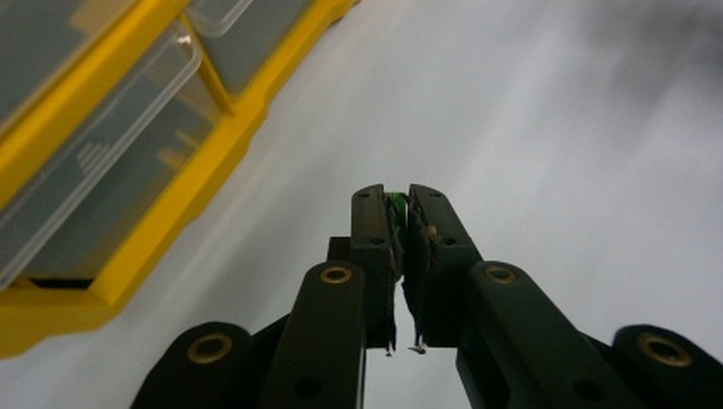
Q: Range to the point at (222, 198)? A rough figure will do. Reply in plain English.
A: The camera's distance to the point at (222, 198) comes out to 228 mm.
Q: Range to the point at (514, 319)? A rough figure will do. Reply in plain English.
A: The camera's distance to the point at (514, 319) comes out to 61 mm.
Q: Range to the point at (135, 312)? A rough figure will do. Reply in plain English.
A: The camera's distance to the point at (135, 312) comes out to 208 mm.
